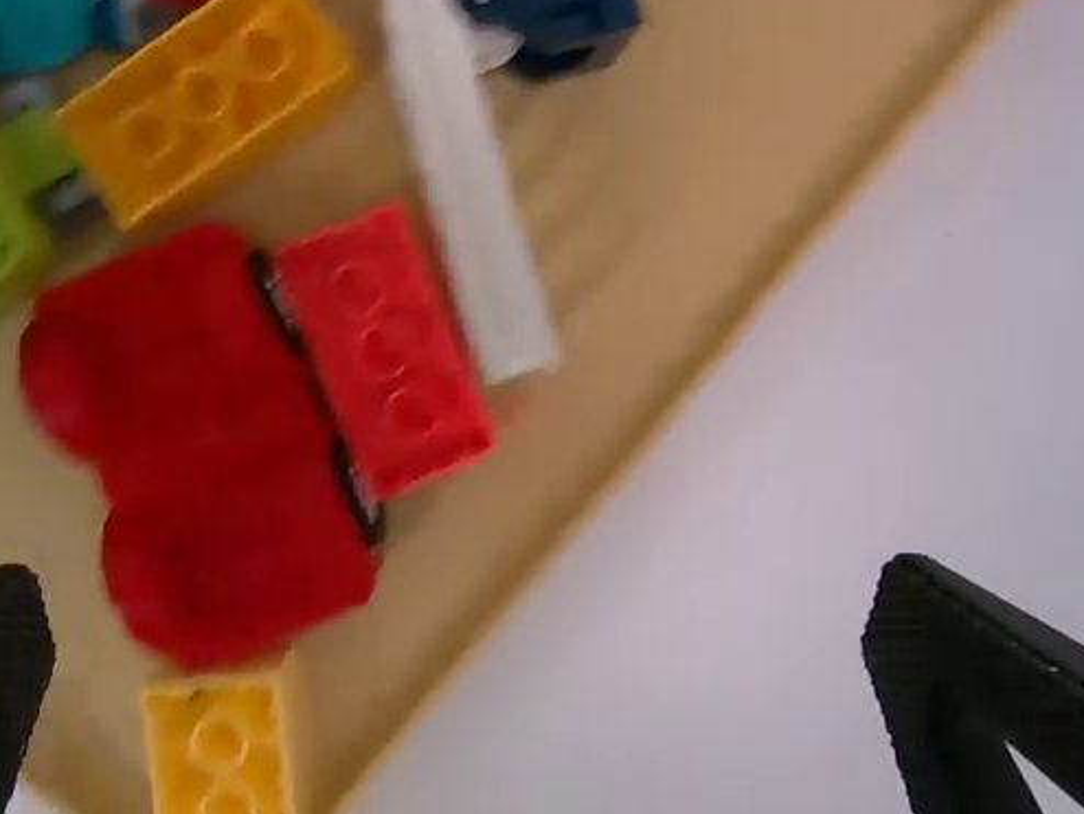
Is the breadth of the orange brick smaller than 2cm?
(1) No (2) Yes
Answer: (1) No
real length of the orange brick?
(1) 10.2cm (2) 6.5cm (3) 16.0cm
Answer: (2) 6.5cm
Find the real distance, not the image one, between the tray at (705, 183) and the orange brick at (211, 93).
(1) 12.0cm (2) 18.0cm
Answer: (1) 12.0cm
